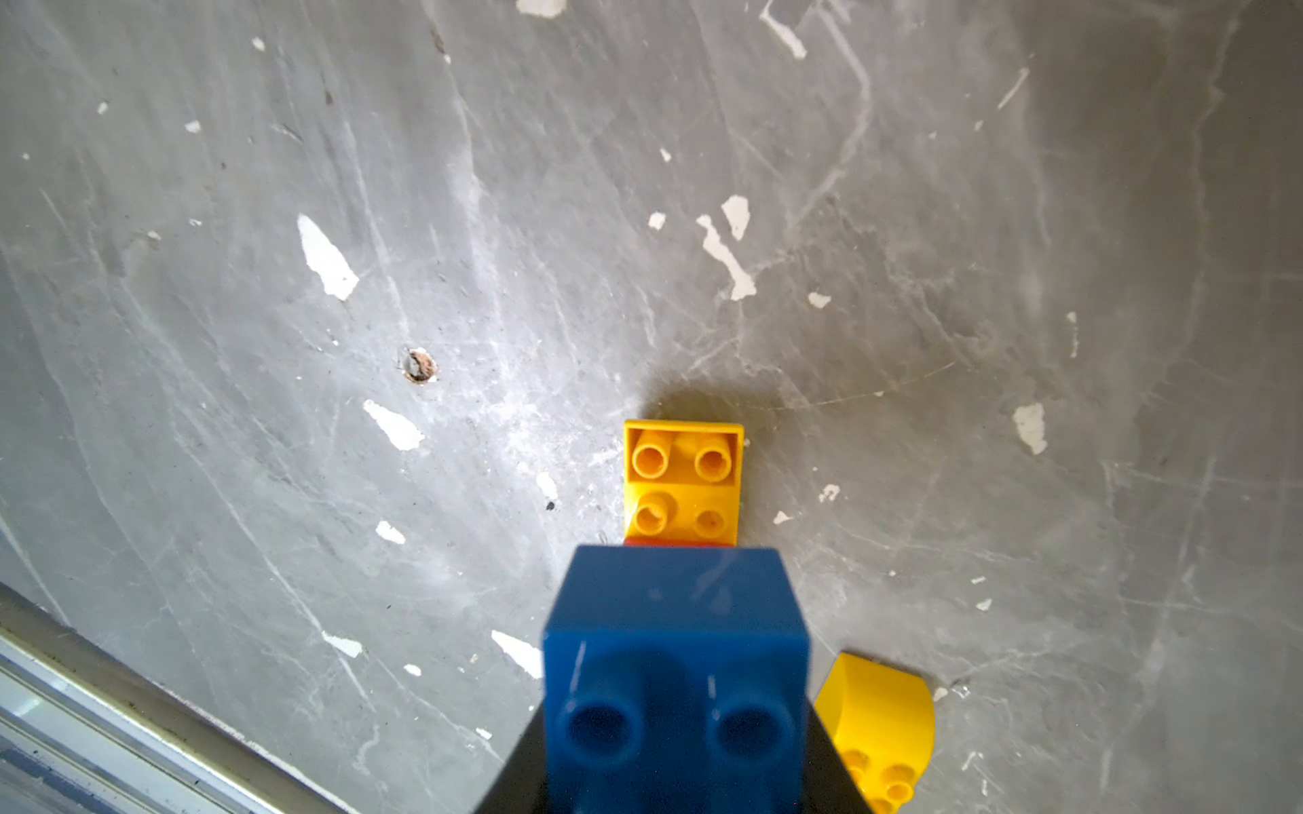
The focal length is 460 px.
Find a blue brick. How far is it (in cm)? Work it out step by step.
Pixel: (676, 655)
Edge pixels: (543, 679), (807, 679)
Size in pixels = 807 - 543 = 264 px
Real size ≈ 3.5 cm
Distance = focal length · real size / size in pixels = 460 · 3.5 / 264 = 6.1 cm
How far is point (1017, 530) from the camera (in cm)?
14.5
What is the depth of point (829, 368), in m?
0.134
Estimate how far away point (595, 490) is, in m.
0.150
